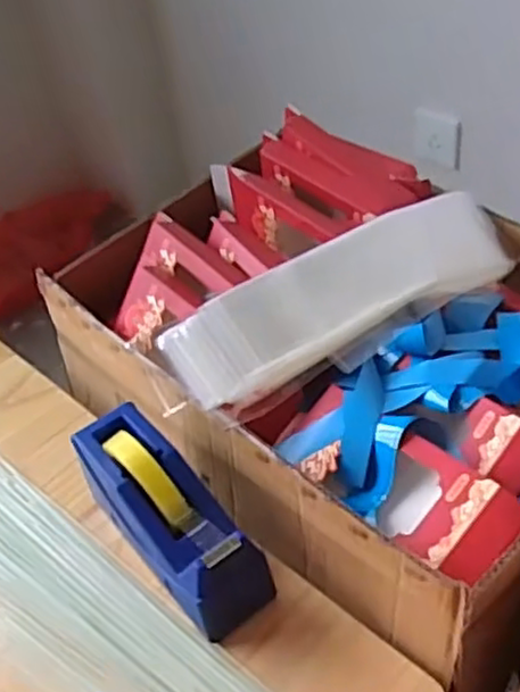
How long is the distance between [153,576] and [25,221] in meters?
1.267

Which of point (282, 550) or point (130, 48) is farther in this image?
point (130, 48)

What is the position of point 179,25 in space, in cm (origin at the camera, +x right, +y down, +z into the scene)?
(-17.0, -67.9, 169.9)

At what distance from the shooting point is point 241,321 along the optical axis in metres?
0.715

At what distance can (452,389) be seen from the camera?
2.159 ft

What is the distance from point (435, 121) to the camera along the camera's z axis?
134.1cm

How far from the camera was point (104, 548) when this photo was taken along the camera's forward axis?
27.69 inches

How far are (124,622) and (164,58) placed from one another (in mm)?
1412

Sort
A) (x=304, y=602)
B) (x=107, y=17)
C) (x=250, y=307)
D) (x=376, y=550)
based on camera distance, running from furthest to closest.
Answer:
(x=107, y=17)
(x=250, y=307)
(x=304, y=602)
(x=376, y=550)

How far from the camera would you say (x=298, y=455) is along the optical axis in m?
0.665

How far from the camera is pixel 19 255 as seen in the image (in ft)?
5.743

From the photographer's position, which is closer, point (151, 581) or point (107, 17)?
point (151, 581)

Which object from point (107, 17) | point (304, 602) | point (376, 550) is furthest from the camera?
point (107, 17)

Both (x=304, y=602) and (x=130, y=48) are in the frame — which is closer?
(x=304, y=602)

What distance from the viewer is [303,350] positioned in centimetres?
67.3

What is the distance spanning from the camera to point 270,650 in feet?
2.007

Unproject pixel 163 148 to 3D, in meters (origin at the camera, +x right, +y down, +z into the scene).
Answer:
(-0.228, -0.466, 1.875)

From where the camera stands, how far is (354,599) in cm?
63.7

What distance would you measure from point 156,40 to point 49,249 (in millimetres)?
514

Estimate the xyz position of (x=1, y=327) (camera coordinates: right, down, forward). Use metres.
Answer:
(-0.568, -0.039, 1.735)

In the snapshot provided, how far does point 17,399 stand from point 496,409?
50.7 cm

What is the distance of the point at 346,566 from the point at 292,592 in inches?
2.18

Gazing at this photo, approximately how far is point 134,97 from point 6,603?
139.7cm
